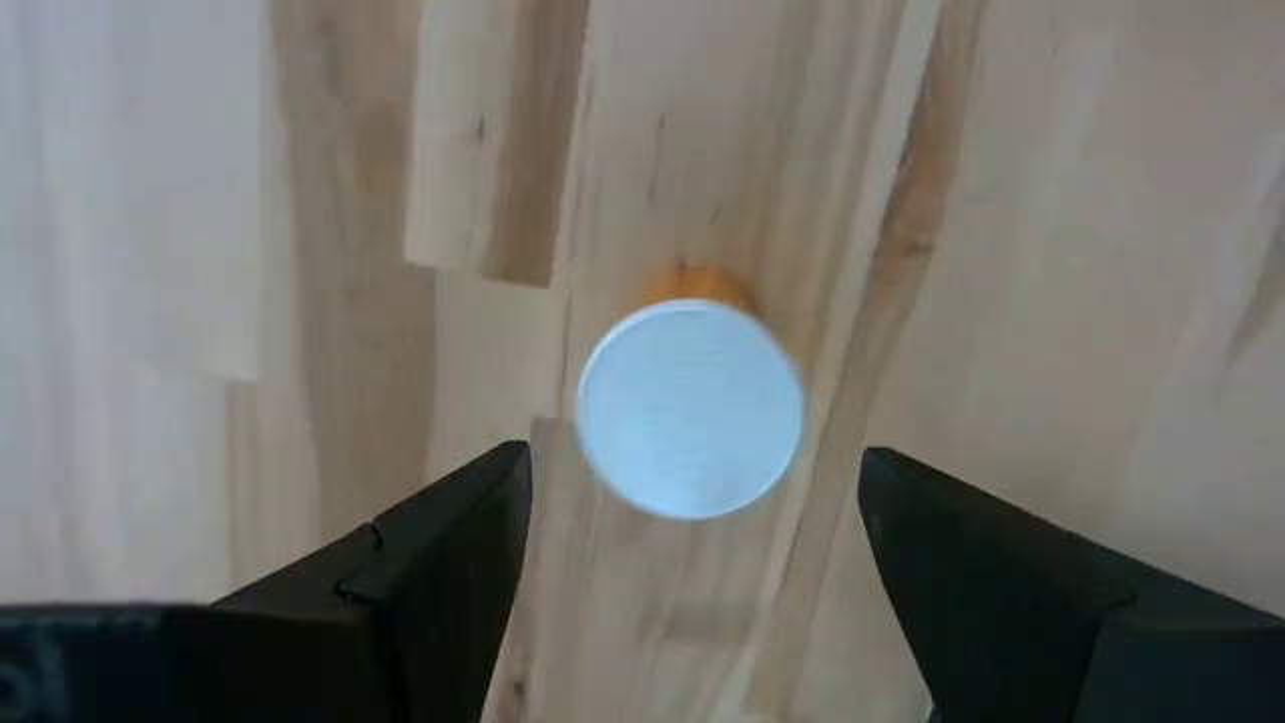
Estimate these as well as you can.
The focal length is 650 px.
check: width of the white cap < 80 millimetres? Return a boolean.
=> True
